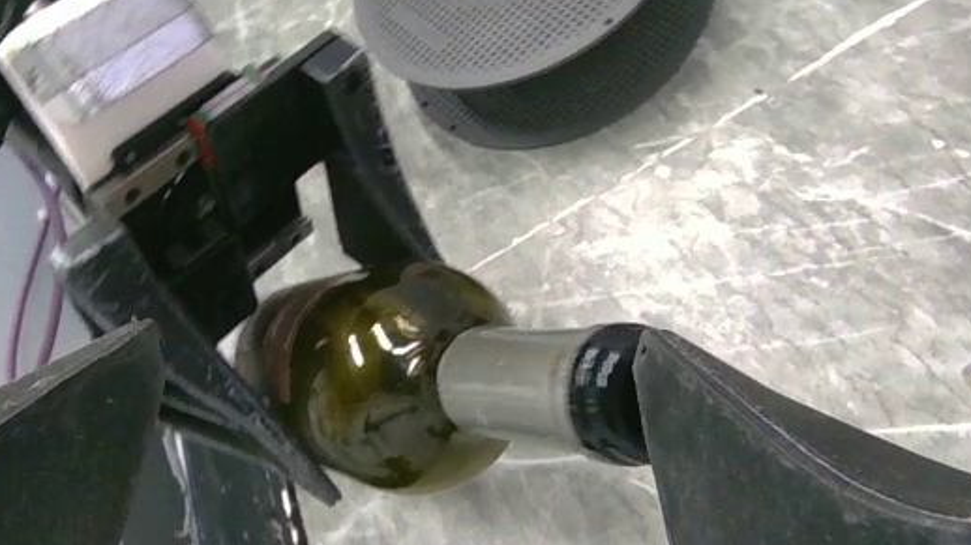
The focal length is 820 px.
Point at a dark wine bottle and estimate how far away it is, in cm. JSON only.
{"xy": [392, 362], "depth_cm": 23.0}
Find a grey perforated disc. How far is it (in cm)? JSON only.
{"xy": [469, 21], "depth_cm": 43.3}
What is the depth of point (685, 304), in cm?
38.6
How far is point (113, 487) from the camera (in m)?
0.13
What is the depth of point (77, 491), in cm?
11.3
